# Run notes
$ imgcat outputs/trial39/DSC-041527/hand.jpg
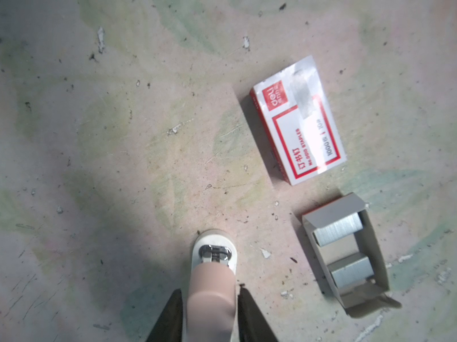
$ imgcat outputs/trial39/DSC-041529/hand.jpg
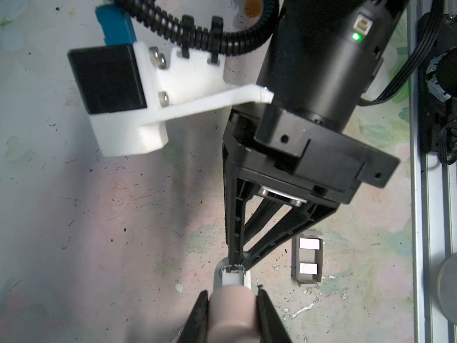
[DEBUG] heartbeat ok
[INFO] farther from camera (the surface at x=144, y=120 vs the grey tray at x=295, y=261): The grey tray at x=295, y=261
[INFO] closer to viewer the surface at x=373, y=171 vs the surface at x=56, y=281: The surface at x=373, y=171
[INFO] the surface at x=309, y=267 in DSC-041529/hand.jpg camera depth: 9.3 in
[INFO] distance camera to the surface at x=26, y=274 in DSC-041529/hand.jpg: 9.6 in
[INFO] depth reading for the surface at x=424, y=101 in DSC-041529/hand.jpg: 10.9 in
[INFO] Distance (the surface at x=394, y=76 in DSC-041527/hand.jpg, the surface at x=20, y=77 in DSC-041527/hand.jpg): 8.1 in
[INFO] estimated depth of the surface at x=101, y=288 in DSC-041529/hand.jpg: 9.5 in
